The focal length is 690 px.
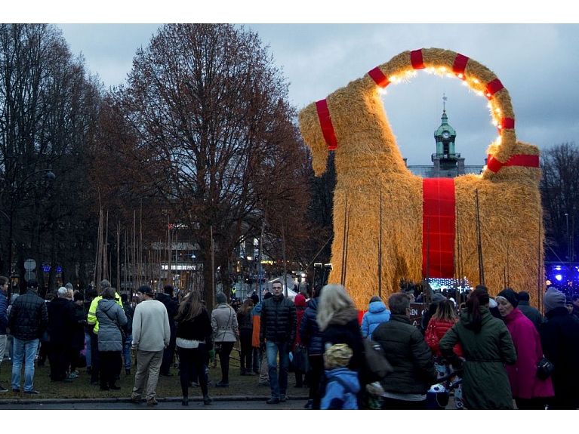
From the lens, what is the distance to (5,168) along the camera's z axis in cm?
3166

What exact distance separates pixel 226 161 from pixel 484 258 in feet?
43.8

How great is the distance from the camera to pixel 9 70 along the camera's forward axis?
32.6 m

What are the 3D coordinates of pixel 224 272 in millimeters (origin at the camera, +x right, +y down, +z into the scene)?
(-2399, 2037, 25436)

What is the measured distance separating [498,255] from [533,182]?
1475 millimetres

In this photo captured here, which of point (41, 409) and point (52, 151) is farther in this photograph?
point (52, 151)

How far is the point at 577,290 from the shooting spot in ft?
76.5

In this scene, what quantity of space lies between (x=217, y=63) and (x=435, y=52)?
13981 millimetres

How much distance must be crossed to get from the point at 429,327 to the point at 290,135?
645 inches

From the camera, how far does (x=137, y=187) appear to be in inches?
931

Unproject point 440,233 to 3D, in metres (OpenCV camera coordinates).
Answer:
(2.63, 0.29, 11.99)

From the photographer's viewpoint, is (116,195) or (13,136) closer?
(116,195)

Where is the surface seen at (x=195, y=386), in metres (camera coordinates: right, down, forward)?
(-1.53, 2.74, 11.15)

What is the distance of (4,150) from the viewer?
31.7 meters

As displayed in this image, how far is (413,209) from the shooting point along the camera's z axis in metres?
12.0

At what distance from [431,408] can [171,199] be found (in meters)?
18.5

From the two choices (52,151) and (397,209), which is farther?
(52,151)

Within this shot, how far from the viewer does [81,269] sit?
37056 mm

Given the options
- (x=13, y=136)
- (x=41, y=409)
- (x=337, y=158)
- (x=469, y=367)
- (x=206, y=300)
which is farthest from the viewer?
(x=13, y=136)

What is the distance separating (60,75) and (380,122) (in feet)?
92.3

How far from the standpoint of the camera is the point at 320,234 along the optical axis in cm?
2808

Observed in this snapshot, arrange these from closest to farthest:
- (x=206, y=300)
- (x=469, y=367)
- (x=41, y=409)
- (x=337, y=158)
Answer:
(x=469, y=367) < (x=41, y=409) < (x=337, y=158) < (x=206, y=300)

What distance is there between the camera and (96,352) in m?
11.4
